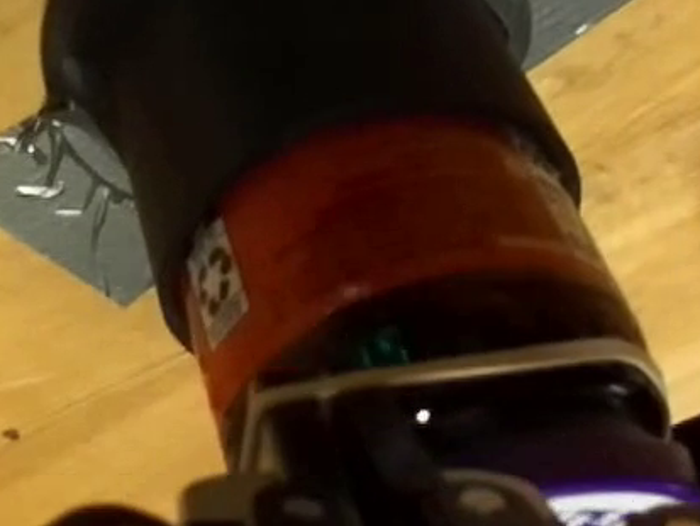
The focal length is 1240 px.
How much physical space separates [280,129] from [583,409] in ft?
0.219

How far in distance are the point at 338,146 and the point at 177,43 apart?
1.68 inches

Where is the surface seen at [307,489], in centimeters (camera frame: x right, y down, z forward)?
(-0.5, 2.4, 13.3)

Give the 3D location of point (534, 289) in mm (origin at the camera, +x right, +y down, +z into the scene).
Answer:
(27, 4, 198)

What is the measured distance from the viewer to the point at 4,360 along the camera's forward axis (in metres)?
0.342

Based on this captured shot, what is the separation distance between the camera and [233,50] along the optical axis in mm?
224

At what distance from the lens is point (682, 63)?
1.069ft

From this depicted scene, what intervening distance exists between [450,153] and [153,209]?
0.056m

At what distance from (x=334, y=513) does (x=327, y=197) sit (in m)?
0.084

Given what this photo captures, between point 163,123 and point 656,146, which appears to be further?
point 656,146

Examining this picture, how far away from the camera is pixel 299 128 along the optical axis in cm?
21.2

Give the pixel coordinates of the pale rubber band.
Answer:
(463, 367)

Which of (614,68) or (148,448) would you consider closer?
(614,68)

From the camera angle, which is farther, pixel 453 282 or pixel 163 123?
pixel 163 123

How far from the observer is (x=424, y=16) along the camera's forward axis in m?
0.231

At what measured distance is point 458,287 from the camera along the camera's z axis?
0.634 feet

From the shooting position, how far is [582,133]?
13.22 inches

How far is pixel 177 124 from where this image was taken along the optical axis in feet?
0.741
